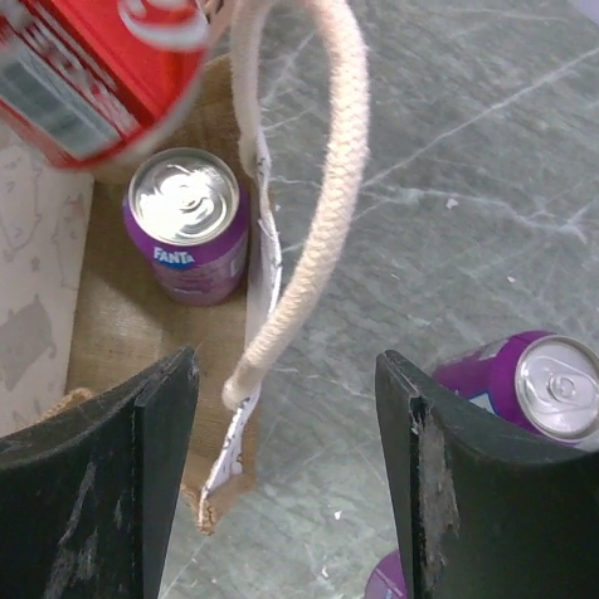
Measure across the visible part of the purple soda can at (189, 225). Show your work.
True size ~ 6.1 cm
Edges: (144, 254), (246, 191)
Apparent size = sqrt((246 - 144)**2 + (254 - 191)**2) = 120 px
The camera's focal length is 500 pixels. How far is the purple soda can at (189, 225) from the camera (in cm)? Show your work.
Depth = focal length * true size / apparent size = 500 * 6.1 / 120 = 25.4 cm
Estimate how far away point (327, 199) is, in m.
0.128
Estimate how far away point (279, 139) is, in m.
0.393
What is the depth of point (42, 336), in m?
0.296
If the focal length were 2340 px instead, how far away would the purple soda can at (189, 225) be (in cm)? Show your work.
Depth = focal length * true size / apparent size = 2340 * 6.1 / 120 = 119.0 cm
